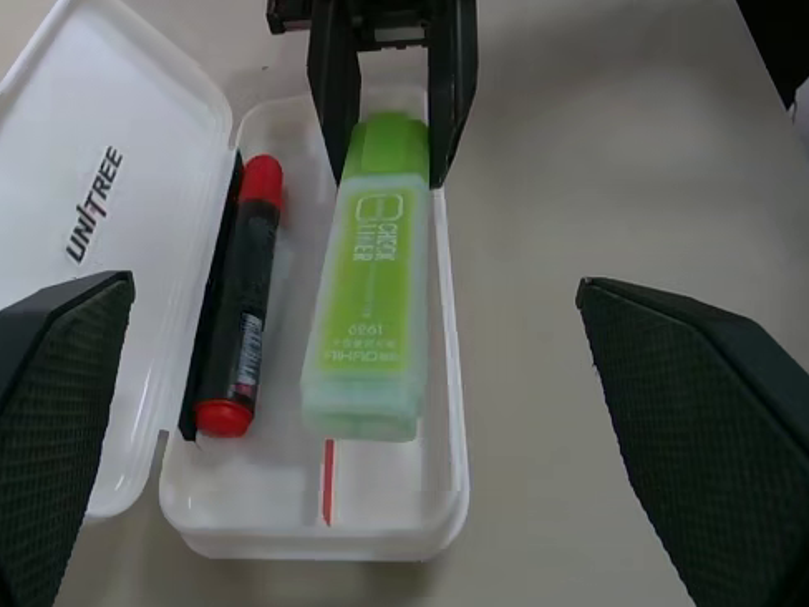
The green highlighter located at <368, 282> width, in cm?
Roughly 2.7 cm.
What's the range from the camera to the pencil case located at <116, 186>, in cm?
Roughly 22.5 cm.
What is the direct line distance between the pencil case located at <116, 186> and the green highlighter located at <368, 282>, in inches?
4.0 in
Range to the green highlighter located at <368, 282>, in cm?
The depth is 17.1 cm.
